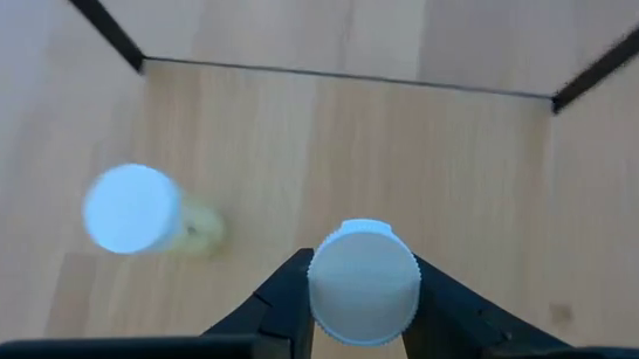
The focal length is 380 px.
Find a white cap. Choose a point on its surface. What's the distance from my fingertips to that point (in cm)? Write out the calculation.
Where the fingertips would meet: pixel (362, 270), depth ≈ 11.0 cm
White cap: pixel (364, 271), depth ≈ 8.9 cm
Forward = object depth − fingertip depth = 8.9 − 11.0 = -2.1 cm
Right of the fingertips ≈ -0.1 cm
Down from the fingertips ≈ -0.3 cm
Distance = √(forward² + right² + down²) = √((-2.1)² + (-0.1)² + (-0.3)²) = 2.1 cm
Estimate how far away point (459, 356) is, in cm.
6.3
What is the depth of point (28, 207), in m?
0.226
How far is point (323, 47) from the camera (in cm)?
23.6
